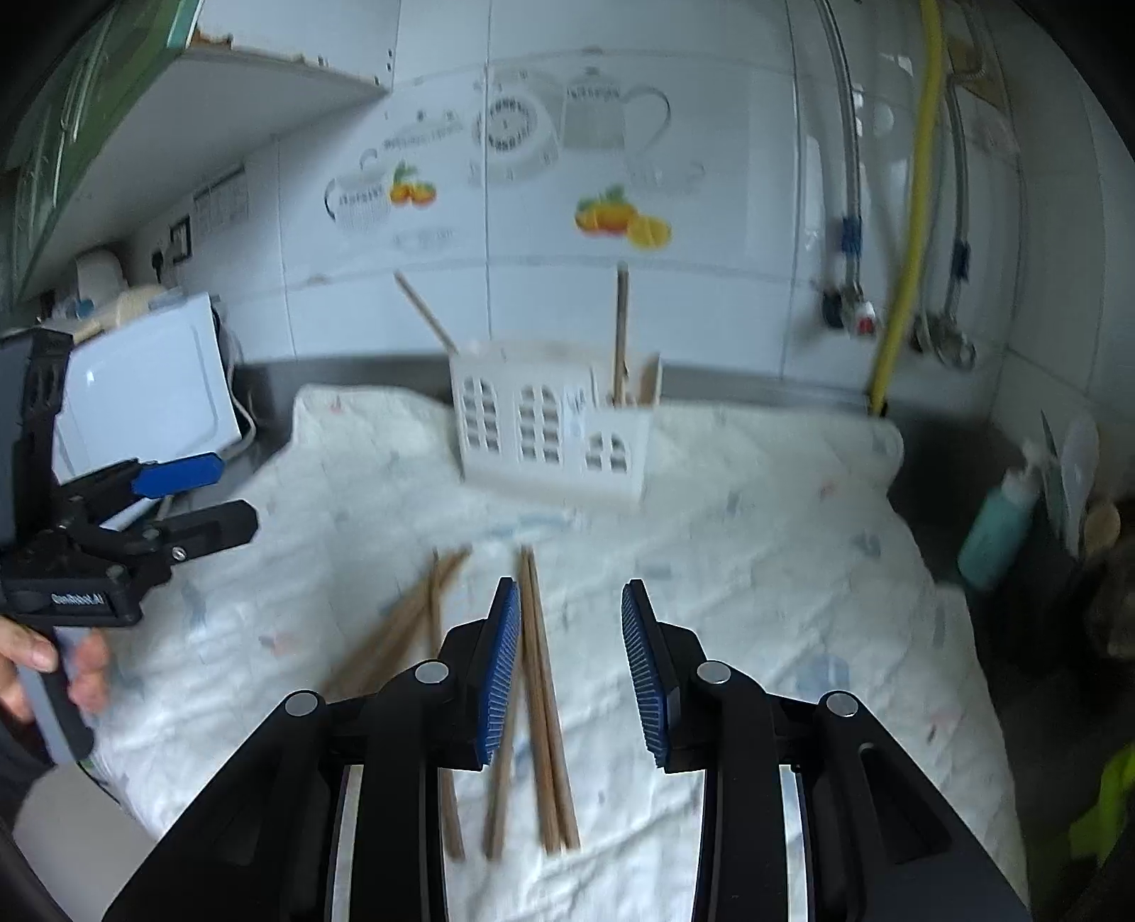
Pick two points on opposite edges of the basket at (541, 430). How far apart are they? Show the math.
Physical size: about 15.3 cm
Opposite edges: (539, 499), (558, 343)
Size in pixels = sqrt((558 - 539)^2 + (499 - 343)^2) = 157 px
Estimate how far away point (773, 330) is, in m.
0.407
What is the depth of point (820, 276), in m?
0.363
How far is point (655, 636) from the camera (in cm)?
9.2
